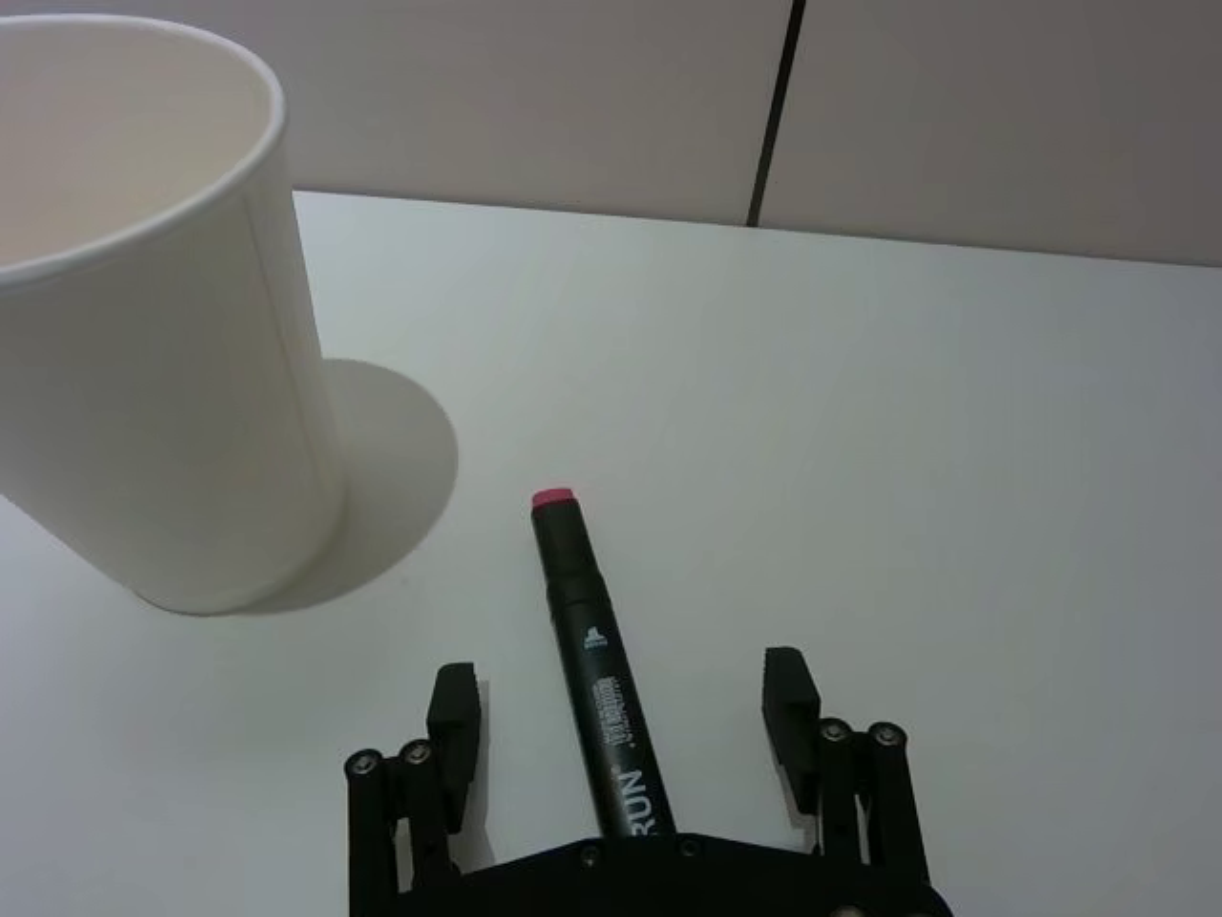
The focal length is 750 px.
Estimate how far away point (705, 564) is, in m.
0.221
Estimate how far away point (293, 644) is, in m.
0.201
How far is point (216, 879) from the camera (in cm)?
16.8
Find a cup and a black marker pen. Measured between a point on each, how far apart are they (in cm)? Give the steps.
Cup: at (167, 428), depth: about 14.1 cm
Black marker pen: at (621, 765), depth: about 16.5 cm
Offset across the image: about 11.3 cm
Depth offset = 16.5 - 14.1 = 2.4 cm
Total distance = sqrt(offset across the image^2 + depth offset^2) = sqrt(11.3^2 + 2.4^2) = 11.6 cm
